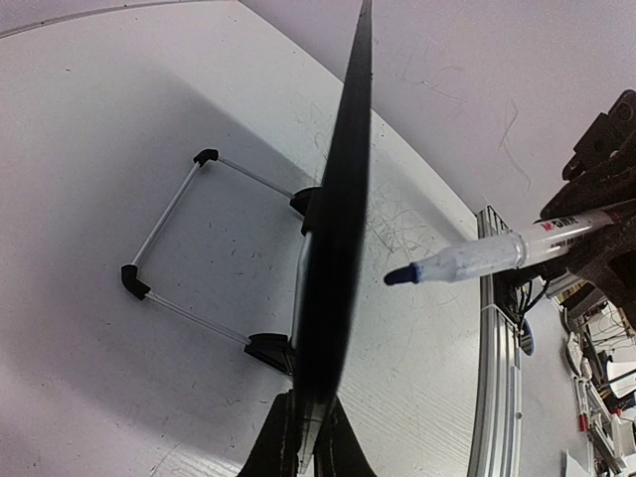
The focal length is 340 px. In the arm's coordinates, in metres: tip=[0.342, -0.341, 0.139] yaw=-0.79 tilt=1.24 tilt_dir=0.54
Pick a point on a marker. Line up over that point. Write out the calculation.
Marker: pixel (547, 240)
Going straight down, the gripper lands at: (191, 432)
Error right in the picture ≈ 0.019 m
Error up in the picture ≈ 0.021 m
Picture right, in the arm's axes = (cos(yaw), sin(yaw)) = (cos(-0.79), sin(-0.79)) = (0.704, -0.710)
Picture up, in the arm's axes = (-sin(yaw), cos(yaw)) = (0.710, 0.704)
Move = error right * picture right + error up * picture up = 0.019 * (0.704, -0.710) + 0.021 * (0.710, 0.704) = (0.028, 0.001) m
Target = tip + move = (0.342, -0.341) + (0.028, 0.001) = (0.370, -0.340) m
Length of the move = sqrt(0.028^2 + 0.001^2) = 0.028 m
Lined up before moving (within 0.02 m)? 0.028 >= 0.02, so no
